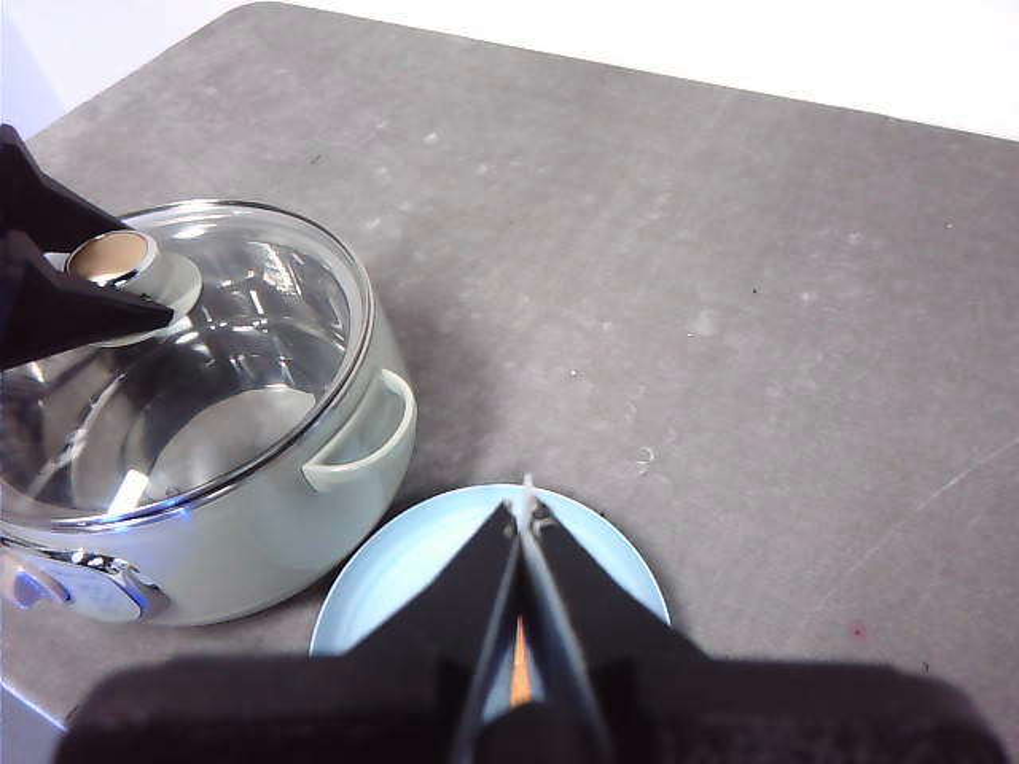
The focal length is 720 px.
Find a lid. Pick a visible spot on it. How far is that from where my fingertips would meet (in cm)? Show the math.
Where the fingertips would meet: pixel (521, 518), depth ≈ 13.4 cm
Lid: pixel (115, 433), depth ≈ 47.3 cm
Ahead = object depth - fingertip depth = 47.3 - 13.4 = 33.9 cm
Right of the fingertips ≈ -26.6 cm
Down from the fingertips ≈ 1.0 cm
Straight-line distance = sqrt(ahead^2 + right^2 + down^2) = sqrt(33.9^2 + (-26.6)^2 + 1.0^2) = 43.1 cm
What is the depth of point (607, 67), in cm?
80.4
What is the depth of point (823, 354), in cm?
52.7
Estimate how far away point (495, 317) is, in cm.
57.7
